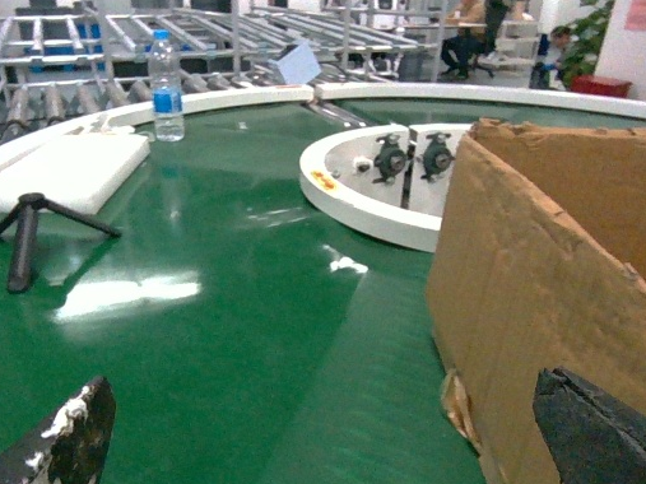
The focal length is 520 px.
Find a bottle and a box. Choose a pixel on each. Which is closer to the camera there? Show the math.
Bottle: pixel (163, 60), depth: about 101.1 cm
Box: pixel (554, 273), depth: about 25.1 cm
Comparison: 25.1 < 101.1
Answer: box
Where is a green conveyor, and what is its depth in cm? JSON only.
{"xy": [256, 333], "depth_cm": 50.1}
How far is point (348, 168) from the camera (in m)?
1.005
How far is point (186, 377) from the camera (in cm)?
44.2
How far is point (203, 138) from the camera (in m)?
1.122
